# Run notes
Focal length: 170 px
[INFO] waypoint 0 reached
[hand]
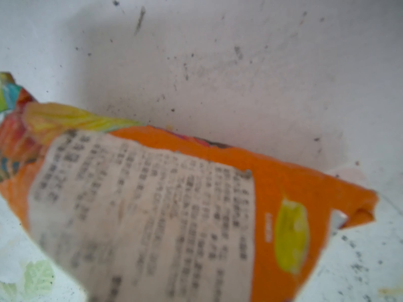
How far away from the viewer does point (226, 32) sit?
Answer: Approximately 8.1 cm
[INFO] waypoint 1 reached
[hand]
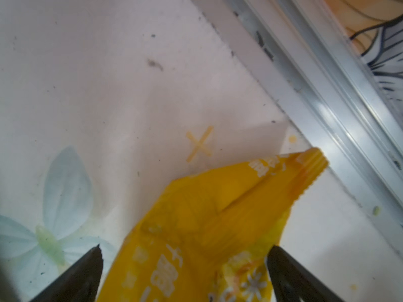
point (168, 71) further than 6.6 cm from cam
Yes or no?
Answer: Yes
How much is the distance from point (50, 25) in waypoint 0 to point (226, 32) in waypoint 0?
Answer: Approximately 9.3 cm
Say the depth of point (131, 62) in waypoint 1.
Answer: Approximately 9.0 cm
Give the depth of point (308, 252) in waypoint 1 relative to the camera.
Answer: Approximately 12.0 cm
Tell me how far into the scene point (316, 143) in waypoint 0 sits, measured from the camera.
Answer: Approximately 8.6 cm
